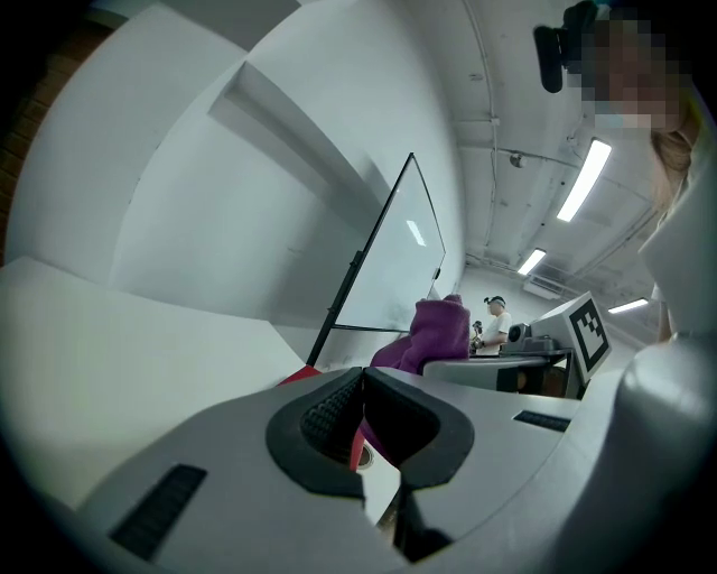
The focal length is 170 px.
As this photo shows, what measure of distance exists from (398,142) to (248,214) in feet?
2.94

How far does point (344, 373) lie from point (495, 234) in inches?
166.55

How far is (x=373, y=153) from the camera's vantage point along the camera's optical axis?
0.70 meters

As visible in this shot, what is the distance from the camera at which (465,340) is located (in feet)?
0.41

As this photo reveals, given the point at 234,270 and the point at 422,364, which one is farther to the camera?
the point at 234,270

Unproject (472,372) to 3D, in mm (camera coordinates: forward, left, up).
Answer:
(104, -83, -66)

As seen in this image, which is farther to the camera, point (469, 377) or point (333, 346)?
point (333, 346)

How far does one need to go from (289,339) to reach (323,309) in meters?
0.27

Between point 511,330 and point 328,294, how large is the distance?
94.6 centimetres

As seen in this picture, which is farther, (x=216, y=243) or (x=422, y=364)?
(x=216, y=243)

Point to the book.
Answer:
[356,455]

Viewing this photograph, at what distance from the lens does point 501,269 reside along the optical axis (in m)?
3.74

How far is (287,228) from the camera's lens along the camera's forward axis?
691 mm

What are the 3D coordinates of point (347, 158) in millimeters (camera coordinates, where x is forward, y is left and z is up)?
(614, 51, 526)

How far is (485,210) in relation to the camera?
7.926 ft

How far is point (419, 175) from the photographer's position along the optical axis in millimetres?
789

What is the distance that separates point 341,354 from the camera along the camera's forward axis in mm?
1335

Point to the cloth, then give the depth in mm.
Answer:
(435,335), 126 mm

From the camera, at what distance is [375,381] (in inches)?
3.54
